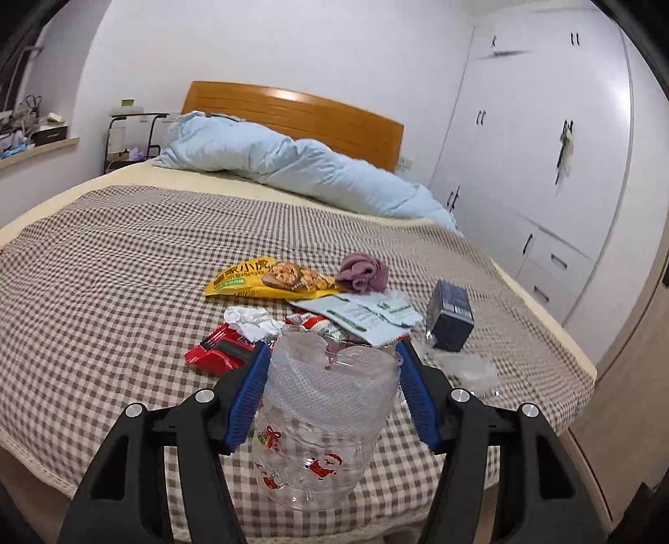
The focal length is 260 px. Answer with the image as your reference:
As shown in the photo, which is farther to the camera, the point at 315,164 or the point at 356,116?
the point at 356,116

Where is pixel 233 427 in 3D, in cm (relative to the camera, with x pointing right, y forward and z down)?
(-3.2, 6.9, 4.7)

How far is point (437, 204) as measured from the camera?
1.049 metres

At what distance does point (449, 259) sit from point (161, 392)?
0.812 meters

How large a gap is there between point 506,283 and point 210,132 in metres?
1.411

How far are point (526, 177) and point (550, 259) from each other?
536 mm

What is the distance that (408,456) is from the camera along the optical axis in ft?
0.631

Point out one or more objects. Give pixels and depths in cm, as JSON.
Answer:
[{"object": "purple cloth", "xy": [362, 272], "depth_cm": 35.4}, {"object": "pale green packet", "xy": [364, 316], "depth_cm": 27.9}, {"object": "checked bedspread", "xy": [126, 260], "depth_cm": 32.2}, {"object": "yellow snack bag", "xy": [268, 278], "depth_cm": 33.5}, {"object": "light blue duvet", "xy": [293, 168], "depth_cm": 91.8}, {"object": "red wrapper", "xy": [220, 350], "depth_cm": 20.8}]

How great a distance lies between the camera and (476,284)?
0.643 meters

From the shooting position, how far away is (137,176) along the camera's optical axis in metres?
0.782

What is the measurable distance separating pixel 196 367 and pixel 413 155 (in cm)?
232.9

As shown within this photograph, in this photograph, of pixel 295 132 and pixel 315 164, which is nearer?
pixel 315 164

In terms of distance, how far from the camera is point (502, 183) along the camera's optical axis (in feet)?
4.395

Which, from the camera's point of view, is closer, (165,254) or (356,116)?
(165,254)

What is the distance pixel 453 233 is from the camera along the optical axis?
901 mm

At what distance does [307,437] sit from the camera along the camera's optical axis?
3.96 inches

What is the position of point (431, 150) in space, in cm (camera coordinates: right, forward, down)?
(91.6, 201.0, -119.3)

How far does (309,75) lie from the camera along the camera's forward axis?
5.031ft
